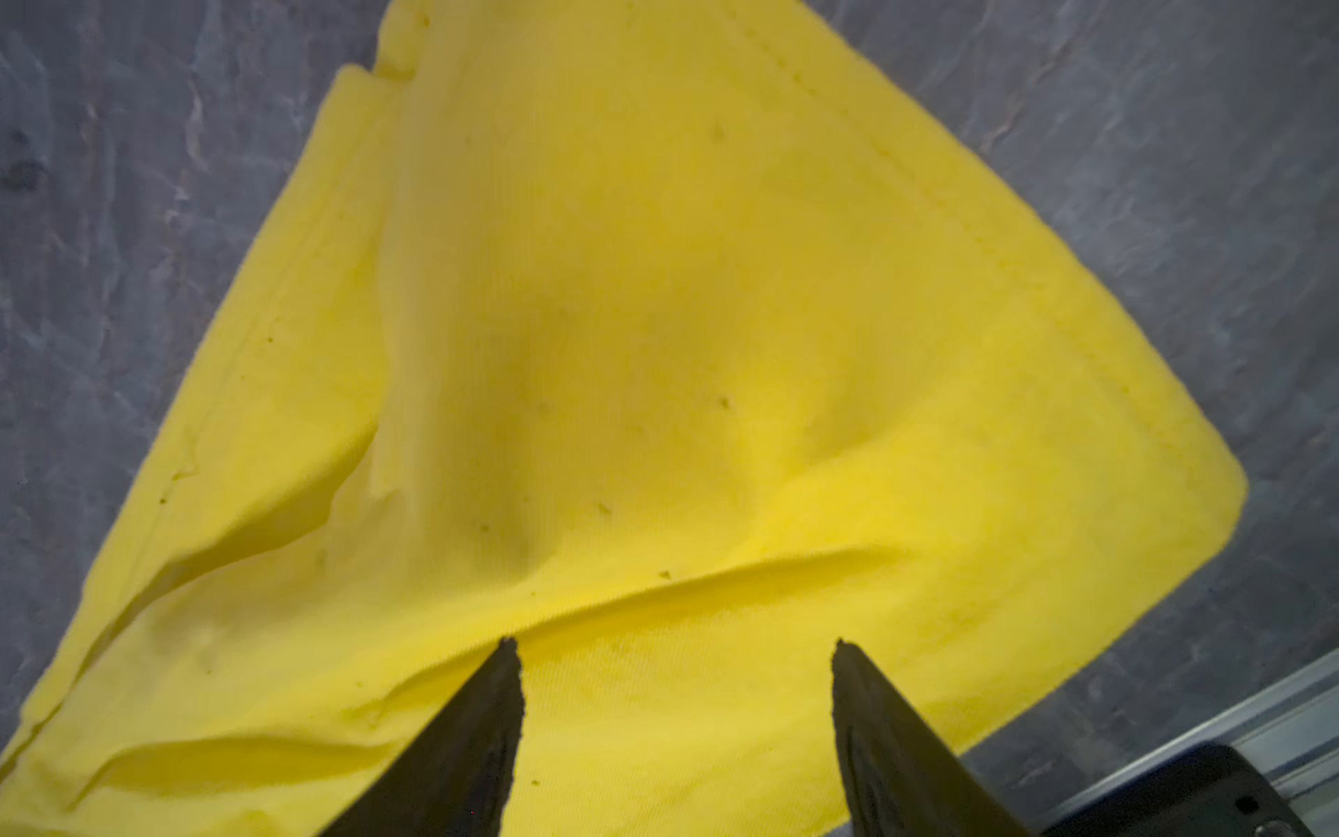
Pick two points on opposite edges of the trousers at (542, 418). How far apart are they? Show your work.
Real size ~ 27.6 cm
Edges: (169, 418), (1204, 418)
Size in pixels = 1204 - 169 = 1035 px
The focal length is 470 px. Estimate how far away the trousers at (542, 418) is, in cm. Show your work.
Distance from the camera = focal length * real size / size in pixels = 470 * 27.6 / 1035 = 12.5 cm
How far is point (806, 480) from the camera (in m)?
0.125
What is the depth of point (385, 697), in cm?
14.8
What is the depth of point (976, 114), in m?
0.104
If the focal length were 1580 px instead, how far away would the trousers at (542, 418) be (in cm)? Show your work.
Distance from the camera = focal length * real size / size in pixels = 1580 * 27.6 / 1035 = 42.1 cm
